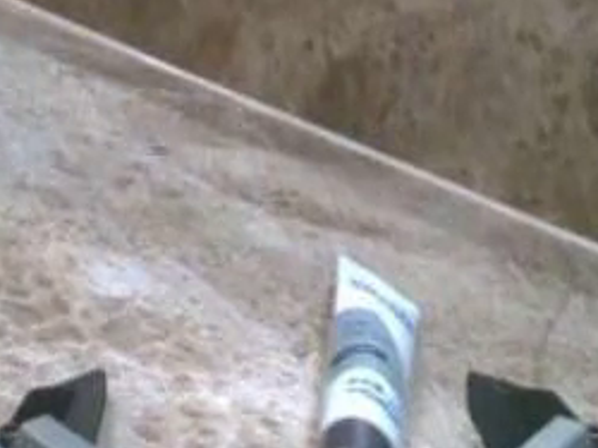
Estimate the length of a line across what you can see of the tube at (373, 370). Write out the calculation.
Real size ~ 2.7 cm
Edge pixels: (325, 365), (413, 375)
Apparent size = sqrt((413 - 325)**2 + (375 - 365)**2) = 89 px
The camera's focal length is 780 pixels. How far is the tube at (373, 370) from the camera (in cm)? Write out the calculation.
Depth = focal length * real size / apparent size = 780 * 2.7 / 89 = 23.7 cm
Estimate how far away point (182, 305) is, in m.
0.270
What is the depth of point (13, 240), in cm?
28.1
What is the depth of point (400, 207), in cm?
37.2
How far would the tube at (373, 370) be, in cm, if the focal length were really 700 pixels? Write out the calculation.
Depth = focal length * real size / apparent size = 700 * 2.7 / 89 = 21.2 cm
